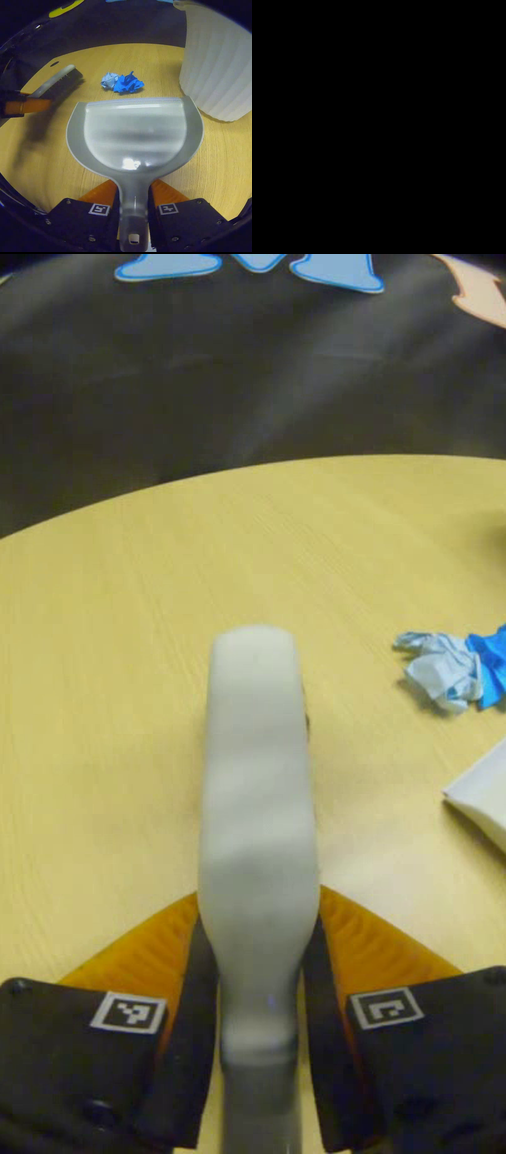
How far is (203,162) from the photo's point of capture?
14.1 centimetres

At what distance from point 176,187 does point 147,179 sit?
57 millimetres

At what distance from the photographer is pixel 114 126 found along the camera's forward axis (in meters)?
0.182

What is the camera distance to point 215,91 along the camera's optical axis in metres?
0.126

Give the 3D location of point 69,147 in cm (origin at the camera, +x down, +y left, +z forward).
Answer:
(3.2, 7.8, 14.3)

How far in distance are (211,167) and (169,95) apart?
0.170 metres

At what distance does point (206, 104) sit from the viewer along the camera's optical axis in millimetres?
163

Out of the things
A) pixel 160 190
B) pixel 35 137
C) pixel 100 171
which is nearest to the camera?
pixel 160 190

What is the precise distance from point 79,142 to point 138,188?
11.2 cm

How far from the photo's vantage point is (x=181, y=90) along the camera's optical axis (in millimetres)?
218

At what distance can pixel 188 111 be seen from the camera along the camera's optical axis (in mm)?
164

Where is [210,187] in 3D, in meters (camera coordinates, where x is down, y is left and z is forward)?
(0.104, -0.131, 0.118)

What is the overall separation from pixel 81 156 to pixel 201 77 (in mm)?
218

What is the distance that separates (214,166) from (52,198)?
0.299 metres

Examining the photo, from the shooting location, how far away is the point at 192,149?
0.123 metres

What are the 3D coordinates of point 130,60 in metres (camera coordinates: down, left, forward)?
(-0.224, -0.011, 0.296)

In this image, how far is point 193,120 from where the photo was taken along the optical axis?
14.9 centimetres

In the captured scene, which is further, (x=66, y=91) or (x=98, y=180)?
(x=66, y=91)

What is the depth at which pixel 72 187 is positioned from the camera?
0.494 ft

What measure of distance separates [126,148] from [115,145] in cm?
1.8

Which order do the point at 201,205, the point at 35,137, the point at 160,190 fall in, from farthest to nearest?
1. the point at 35,137
2. the point at 160,190
3. the point at 201,205

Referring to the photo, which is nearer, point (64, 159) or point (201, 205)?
point (201, 205)
